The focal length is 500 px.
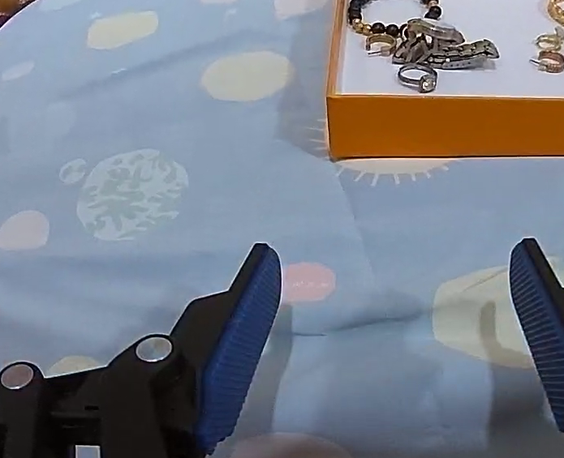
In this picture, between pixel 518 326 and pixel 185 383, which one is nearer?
pixel 185 383

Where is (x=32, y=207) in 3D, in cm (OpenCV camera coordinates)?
(-11.5, -0.4, 20.9)

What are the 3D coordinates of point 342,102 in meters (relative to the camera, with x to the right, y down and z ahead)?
(0.023, -0.048, 0.185)

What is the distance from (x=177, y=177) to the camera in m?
0.210

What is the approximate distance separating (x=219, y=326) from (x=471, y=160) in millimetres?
142

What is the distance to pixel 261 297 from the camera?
11.3 centimetres

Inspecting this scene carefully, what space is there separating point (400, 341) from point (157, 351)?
0.292 ft

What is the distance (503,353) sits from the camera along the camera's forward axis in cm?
14.3

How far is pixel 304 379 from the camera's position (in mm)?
150

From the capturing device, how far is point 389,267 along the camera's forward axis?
17.0cm

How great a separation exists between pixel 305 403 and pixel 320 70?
0.557 ft

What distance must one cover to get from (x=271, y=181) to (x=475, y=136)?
85 millimetres

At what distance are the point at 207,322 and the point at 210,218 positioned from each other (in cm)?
10.0

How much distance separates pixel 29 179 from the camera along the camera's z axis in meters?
0.220

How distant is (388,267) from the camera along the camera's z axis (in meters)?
0.171

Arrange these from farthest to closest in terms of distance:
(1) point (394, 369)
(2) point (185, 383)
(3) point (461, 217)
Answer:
(3) point (461, 217) → (1) point (394, 369) → (2) point (185, 383)

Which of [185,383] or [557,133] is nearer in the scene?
[185,383]

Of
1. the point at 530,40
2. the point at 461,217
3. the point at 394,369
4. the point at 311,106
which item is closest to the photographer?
the point at 394,369

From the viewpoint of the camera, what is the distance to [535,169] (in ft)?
0.613

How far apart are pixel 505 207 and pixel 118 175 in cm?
16.3

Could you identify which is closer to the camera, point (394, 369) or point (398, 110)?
point (394, 369)

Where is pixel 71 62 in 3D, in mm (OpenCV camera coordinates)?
(-137, -95, 283)

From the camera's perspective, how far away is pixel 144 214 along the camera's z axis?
200 millimetres
